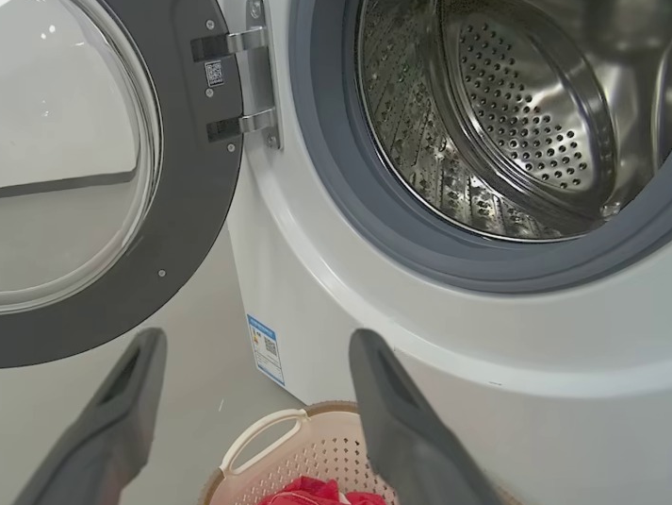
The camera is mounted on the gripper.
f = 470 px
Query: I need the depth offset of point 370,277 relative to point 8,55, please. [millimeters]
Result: about 150 mm
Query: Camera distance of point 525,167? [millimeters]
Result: about 739 mm
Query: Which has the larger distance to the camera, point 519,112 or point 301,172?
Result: point 519,112
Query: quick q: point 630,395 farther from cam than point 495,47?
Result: no
